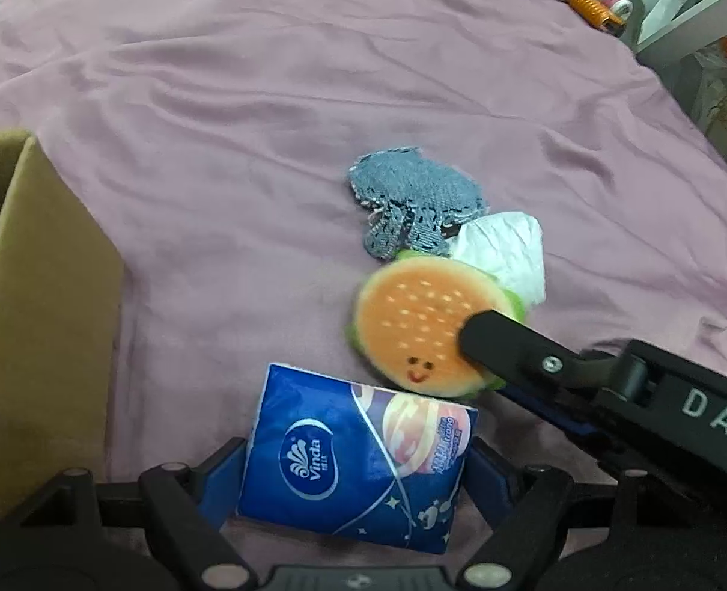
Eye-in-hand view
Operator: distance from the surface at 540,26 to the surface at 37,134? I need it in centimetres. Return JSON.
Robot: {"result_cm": 37.0}
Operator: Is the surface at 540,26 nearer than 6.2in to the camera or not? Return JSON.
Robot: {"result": false}
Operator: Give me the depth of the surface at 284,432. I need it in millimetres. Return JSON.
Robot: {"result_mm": 127}
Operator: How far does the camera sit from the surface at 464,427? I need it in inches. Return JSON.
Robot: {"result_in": 5.2}
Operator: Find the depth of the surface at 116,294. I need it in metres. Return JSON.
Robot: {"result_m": 0.149}
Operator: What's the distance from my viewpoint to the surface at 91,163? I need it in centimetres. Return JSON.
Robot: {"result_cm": 18.3}
